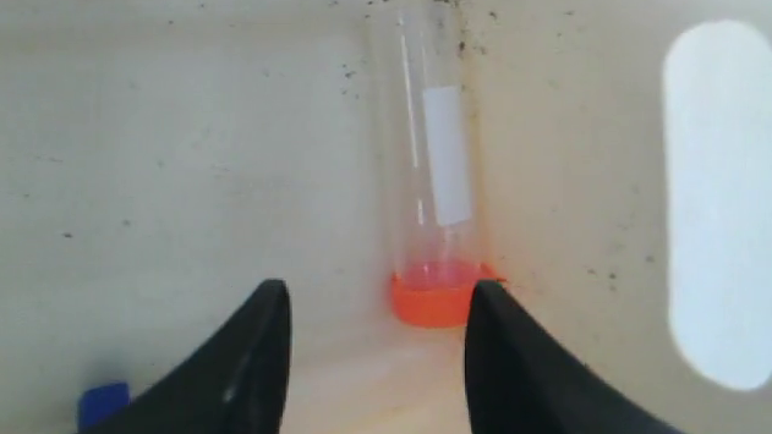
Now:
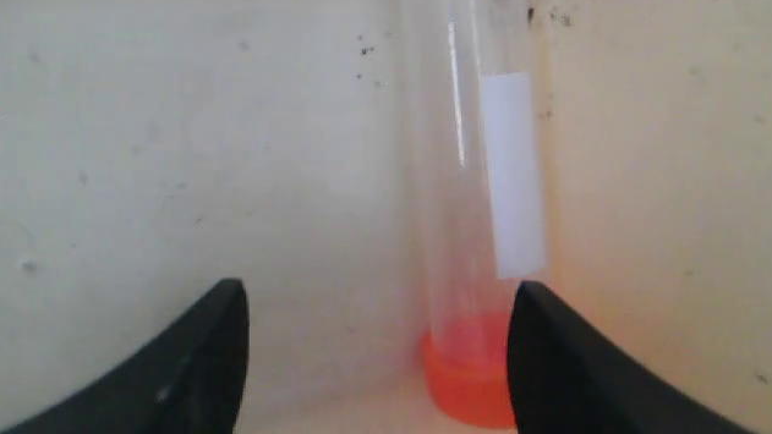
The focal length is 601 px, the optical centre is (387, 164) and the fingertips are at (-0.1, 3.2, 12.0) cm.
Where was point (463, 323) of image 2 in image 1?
[417, 261]
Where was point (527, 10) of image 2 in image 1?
[459, 44]
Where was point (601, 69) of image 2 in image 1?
[506, 81]
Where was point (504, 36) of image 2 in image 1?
[444, 61]
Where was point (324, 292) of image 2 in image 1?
[322, 245]
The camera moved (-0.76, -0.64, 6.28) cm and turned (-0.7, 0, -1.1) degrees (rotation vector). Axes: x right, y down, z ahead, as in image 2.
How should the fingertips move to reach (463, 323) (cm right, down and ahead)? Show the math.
In image 1: (417, 261)
Lens distortion: small
With the camera's turn undone = (417, 261) rotated by (0.7, 0, 1.1) degrees = (415, 254)
Shift in y = 254 - 323 = -69 px
Pixels from centre = 254 - 164 = 90 px
Depth = (focal length * move down - pixels from centre * move ahead) / shift = (601 * (-0.64) - 90 * 6.28) / (-69) = (-384.64 - 565.2) / (-69) = -949.84 / (-69) = 13.8 cm
Right of the camera = (x - centre x) * depth / focal length = (463 - 387) * 13.8 / 601 = 1.7 cm
Down from the camera = (y - centre y) * depth / focal length = (323 - 164) * 13.8 / 601 = 3.7 cm
From the fingertips = (right, down, depth) - fingertips = (1.7, 3.7, 13.8) - (-0.1, 3.2, 12.0) = (1.8, 0.5, 1.8) cm
Would closing now pinch that exact spot? maybe
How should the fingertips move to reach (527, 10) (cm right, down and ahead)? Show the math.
In image 1: (459, 44)
Lens distortion: small
With the camera's turn undone = (459, 44) rotated by (0.7, 0, 1.1) degrees = (462, 38)
Shift in x = 462 - 527 = -65 px
Pixels from centre = 462 - 387 = 75 px
Depth = (focal length * move right - pixels from centre * move ahead) / shift = (601 * (-0.76) - 75 * 6.28) / (-65) = (-456.76 - 471) / (-65) = -927.76 / (-65) = 14.3 cm
Right of the camera = (x - centre x) * depth / focal length = (527 - 387) * 14.3 / 601 = 3.3 cm
Down from the camera = (y - centre y) * depth / focal length = (10 - 164) * 14.3 / 601 = -3.7 cm
From the fingertips = (right, down, depth) - fingertips = (3.3, -3.7, 14.3) - (-0.1, 3.2, 12.0) = (3.4, -6.9, 2.3) cm
Would closing now pinch that exact spot? no
